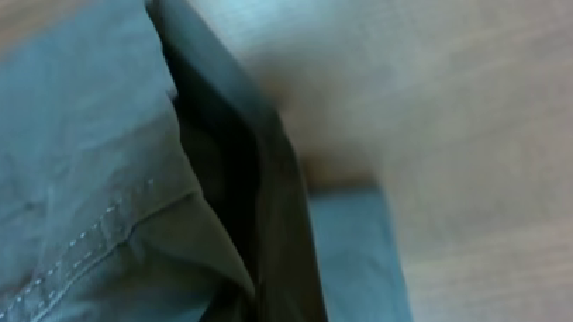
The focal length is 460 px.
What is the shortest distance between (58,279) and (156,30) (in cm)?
17.3

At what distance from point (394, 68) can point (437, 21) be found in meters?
0.034

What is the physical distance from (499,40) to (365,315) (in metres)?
0.184

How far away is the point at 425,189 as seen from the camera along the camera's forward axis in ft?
0.922

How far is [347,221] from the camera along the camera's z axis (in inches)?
11.23

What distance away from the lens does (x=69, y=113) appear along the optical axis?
0.271 metres

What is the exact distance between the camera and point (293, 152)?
27.4 centimetres

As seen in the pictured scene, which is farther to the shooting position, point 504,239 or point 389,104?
point 504,239

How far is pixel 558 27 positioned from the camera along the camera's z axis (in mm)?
259

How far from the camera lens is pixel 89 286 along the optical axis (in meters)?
0.287

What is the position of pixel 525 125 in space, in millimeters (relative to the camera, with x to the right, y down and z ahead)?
(137, -21, 272)

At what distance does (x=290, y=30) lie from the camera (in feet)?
0.844

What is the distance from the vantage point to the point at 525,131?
27.3 cm

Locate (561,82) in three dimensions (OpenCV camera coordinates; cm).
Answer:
(15.4, -4.5, 26.6)

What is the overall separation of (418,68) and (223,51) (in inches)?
4.42

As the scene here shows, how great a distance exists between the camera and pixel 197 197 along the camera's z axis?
275 millimetres

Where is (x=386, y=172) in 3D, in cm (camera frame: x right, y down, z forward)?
(5.9, 0.6, 27.8)

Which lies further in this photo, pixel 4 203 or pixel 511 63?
pixel 4 203

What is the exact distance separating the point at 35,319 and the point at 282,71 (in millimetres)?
228

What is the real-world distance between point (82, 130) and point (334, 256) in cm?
17.5

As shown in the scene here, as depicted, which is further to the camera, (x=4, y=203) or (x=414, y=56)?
(x=4, y=203)
